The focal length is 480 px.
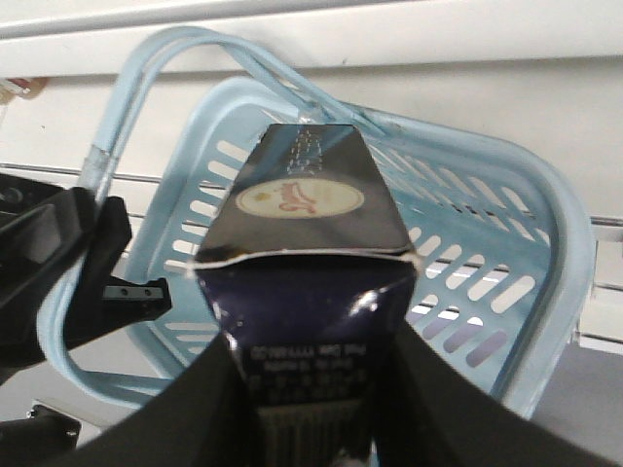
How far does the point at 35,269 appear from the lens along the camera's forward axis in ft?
0.640

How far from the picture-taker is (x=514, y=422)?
0.068 m

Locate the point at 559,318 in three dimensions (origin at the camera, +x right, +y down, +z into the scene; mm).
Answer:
(93, 37, 180)

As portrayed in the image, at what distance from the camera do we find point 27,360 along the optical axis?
223 millimetres

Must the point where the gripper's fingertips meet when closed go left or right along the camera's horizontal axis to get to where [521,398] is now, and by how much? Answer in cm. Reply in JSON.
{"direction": "right", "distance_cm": 7.5}

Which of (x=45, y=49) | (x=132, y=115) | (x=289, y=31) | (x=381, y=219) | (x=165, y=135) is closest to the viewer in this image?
(x=381, y=219)

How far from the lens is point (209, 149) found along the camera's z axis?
0.333 metres

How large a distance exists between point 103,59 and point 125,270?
0.141 metres

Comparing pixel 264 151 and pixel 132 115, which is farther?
pixel 132 115

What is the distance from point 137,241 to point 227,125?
0.103m

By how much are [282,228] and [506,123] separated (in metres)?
0.419

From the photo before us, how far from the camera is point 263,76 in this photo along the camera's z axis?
0.800ft

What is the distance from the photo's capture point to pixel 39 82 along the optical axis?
695 mm

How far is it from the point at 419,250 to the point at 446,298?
43 millimetres

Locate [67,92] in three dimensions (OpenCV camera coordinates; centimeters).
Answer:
(-35.3, -18.4, 70.4)

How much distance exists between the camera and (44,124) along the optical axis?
2.342ft

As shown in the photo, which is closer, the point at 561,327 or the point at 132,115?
the point at 561,327

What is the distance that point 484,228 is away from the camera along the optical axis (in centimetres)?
32.8

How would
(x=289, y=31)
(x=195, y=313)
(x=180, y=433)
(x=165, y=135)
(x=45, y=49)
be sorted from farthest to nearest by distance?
(x=165, y=135), (x=195, y=313), (x=45, y=49), (x=289, y=31), (x=180, y=433)

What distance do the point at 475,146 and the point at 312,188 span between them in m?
0.140

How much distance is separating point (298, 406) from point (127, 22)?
236 mm

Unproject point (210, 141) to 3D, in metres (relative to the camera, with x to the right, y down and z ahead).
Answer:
(-0.068, -0.053, 0.329)

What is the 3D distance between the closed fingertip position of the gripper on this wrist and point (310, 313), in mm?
46

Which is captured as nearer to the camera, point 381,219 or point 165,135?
point 381,219

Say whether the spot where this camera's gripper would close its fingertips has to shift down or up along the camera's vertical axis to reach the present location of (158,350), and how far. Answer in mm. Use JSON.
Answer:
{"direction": "down", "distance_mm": 60}

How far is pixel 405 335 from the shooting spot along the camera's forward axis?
0.318ft

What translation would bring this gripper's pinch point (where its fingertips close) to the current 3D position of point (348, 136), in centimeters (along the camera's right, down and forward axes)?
(1.1, -5.5, 2.5)
